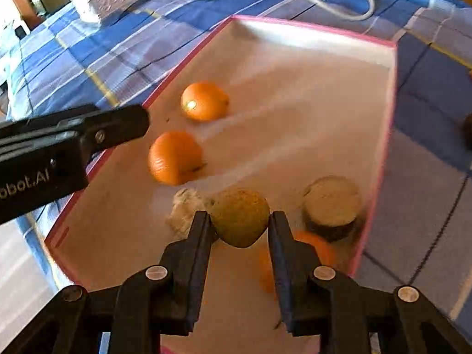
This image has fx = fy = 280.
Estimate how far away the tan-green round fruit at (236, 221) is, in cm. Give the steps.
Real size ≈ 2.4 cm
Endpoints: (229, 244), (247, 189)
Size in pixels = √((247 - 229)² + (244 - 189)²) = 58 px
Distance = focal length × real size / size in pixels = 280 × 2.4 / 58 = 11.6 cm
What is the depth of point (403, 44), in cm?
26.7
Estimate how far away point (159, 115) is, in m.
0.245
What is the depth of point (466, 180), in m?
0.166
